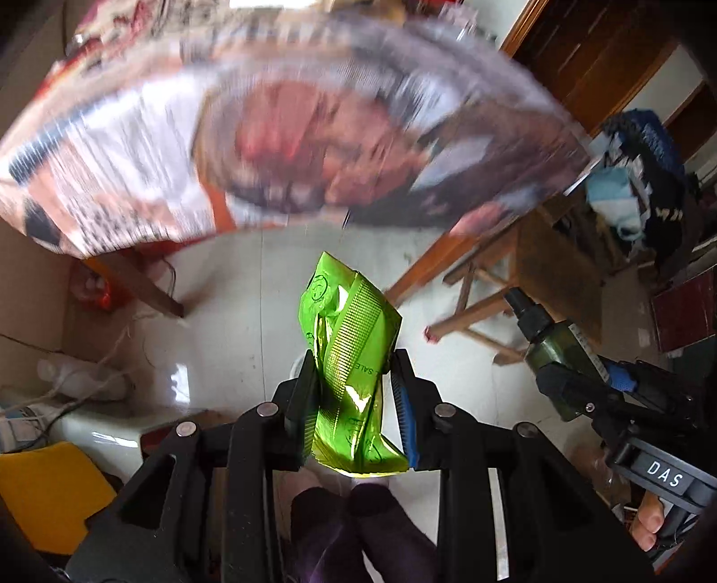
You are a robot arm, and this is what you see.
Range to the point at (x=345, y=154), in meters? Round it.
0.21 m
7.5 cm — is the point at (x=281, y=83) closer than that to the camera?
No
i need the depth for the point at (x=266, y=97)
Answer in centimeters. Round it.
14 cm
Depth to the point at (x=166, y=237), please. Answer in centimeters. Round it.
28 cm
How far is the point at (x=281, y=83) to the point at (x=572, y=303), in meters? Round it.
0.68 m
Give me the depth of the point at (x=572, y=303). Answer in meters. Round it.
0.50 m
